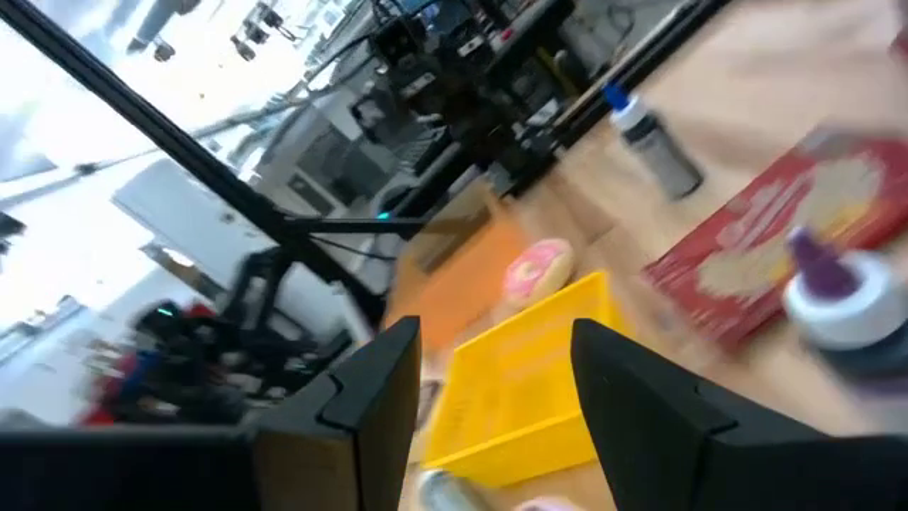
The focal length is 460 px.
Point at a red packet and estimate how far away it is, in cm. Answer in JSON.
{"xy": [830, 189], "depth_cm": 27.5}
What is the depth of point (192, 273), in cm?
315.2
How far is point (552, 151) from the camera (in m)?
0.700
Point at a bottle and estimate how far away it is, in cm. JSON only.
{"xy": [644, 134], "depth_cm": 38.2}
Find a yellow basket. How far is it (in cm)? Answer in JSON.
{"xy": [508, 437], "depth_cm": 28.3}
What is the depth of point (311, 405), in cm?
6.4
